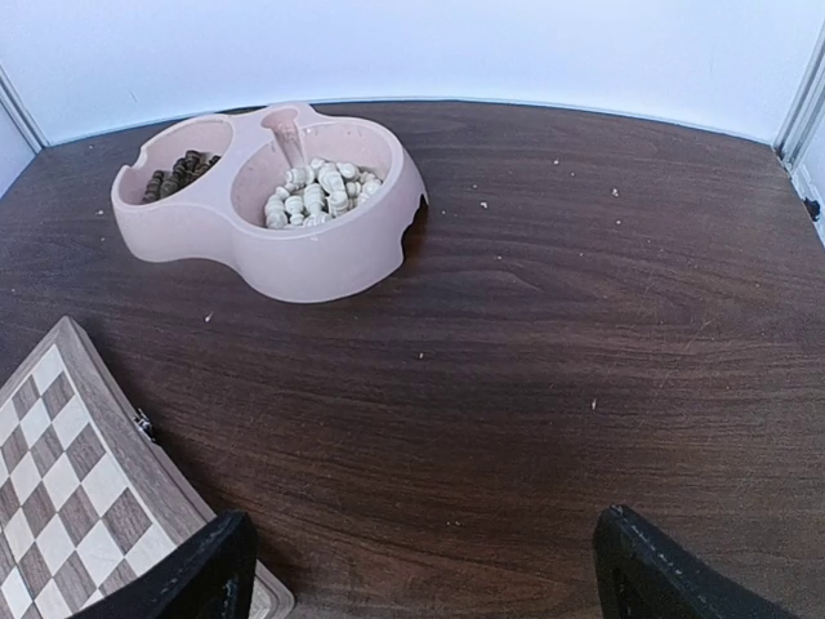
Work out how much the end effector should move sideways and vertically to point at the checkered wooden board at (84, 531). left 20.2 centimetres, down 11.1 centimetres
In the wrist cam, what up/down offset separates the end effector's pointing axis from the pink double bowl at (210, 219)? up 2.7 centimetres
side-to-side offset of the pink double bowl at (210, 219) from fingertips left 15.5 centimetres
